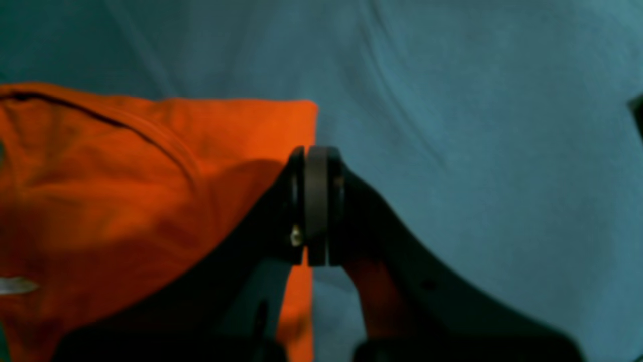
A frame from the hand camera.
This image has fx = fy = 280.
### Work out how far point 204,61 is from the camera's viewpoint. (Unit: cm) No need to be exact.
18 cm.

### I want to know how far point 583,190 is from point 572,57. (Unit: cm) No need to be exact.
8 cm.

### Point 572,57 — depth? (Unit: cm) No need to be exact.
17 cm.

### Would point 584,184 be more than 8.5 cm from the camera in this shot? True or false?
True.

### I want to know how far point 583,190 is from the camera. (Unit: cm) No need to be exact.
16 cm.

